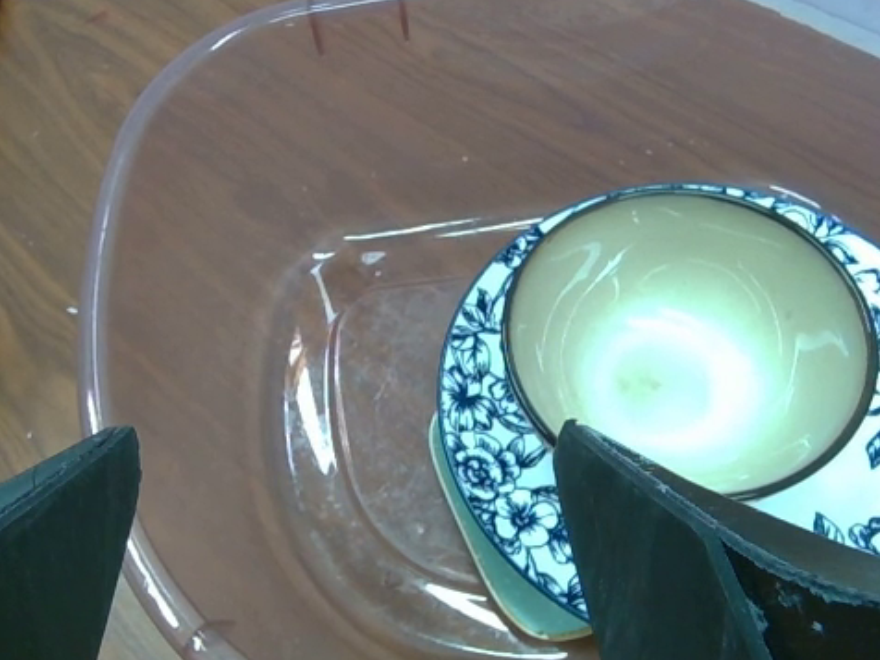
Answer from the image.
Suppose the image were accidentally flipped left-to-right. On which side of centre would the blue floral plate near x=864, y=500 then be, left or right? Left
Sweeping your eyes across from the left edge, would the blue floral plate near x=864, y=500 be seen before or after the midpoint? After
